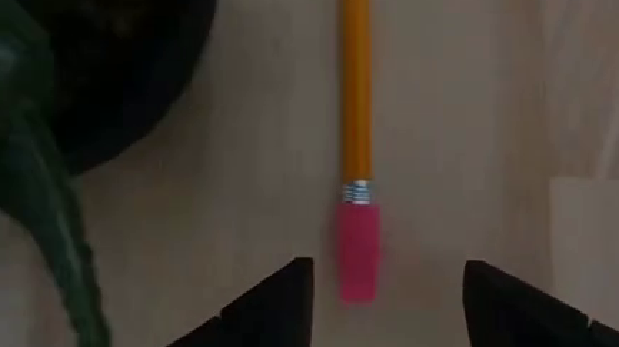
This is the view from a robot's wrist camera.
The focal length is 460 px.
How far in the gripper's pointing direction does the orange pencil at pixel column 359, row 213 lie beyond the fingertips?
1.9 centimeters
